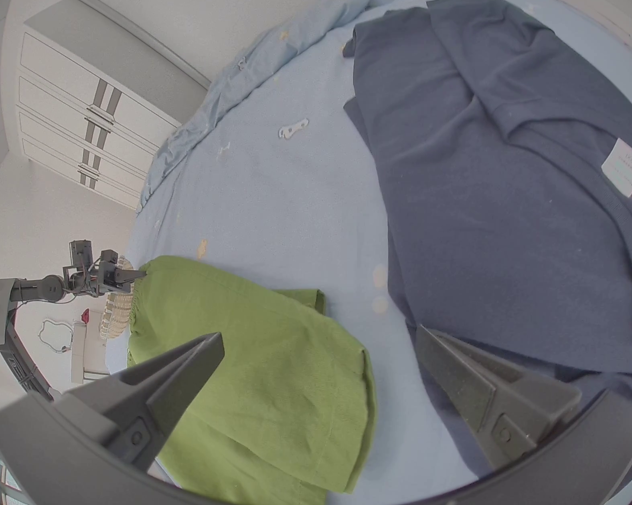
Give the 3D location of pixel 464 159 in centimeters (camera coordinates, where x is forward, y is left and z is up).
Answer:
(11.5, -10.3, 6.1)

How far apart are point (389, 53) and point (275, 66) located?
381 millimetres

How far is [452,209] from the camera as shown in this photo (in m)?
0.111

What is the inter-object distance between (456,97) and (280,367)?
0.847ft

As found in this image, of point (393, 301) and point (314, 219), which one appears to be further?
point (314, 219)

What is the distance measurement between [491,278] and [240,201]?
0.290 m

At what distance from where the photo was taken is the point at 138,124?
96.0cm

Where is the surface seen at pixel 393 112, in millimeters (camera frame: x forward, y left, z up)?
(161, -73, 129)

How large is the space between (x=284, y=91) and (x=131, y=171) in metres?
1.880

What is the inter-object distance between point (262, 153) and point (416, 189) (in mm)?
245

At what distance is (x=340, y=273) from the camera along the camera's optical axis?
0.514ft

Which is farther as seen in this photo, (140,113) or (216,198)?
(140,113)

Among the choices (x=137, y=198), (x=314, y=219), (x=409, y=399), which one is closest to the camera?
(x=409, y=399)

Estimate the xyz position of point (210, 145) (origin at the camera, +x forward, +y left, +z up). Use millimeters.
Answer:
(489, 294, 293)

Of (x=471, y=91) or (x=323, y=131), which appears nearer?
(x=471, y=91)

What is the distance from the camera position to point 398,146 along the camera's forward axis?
14.8cm

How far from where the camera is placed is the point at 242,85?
457 mm

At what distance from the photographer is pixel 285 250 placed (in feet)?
0.648

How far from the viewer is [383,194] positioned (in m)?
0.146

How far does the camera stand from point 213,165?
40.5 cm

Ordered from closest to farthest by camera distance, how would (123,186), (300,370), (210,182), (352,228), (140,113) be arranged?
(300,370)
(352,228)
(210,182)
(140,113)
(123,186)

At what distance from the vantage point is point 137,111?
87.4 centimetres

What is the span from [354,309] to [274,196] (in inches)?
6.29
